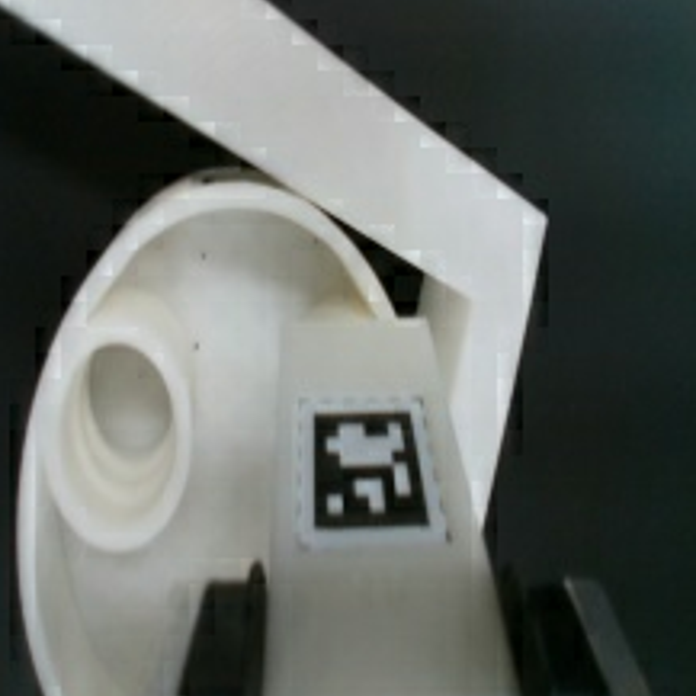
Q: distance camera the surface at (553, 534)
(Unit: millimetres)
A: Approximately 208 mm.
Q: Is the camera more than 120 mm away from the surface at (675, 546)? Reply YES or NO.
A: YES.
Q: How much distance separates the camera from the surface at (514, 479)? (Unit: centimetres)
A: Approximately 20 cm.
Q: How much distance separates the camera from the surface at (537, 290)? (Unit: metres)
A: Approximately 0.19 m.
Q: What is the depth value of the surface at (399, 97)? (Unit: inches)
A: Approximately 6 in.
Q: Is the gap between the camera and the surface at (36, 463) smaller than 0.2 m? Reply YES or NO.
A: YES.
